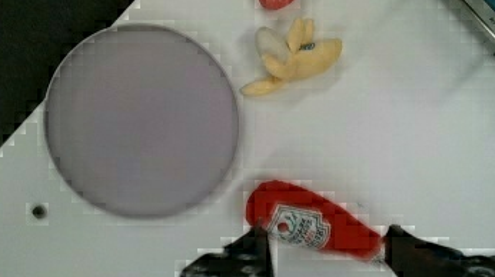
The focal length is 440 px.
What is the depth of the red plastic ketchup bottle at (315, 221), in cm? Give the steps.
Actual size: about 6.8 cm
Endpoints: (306, 246), (325, 197)
Apparent size = sqrt((325 - 306)^2 + (246 - 197)^2) = 53 px
Distance = focal length * actual size / apparent size = 440 * 6.8 / 53 = 56.5 cm
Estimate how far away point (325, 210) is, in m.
0.559
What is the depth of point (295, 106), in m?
0.580
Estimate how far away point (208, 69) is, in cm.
55.5
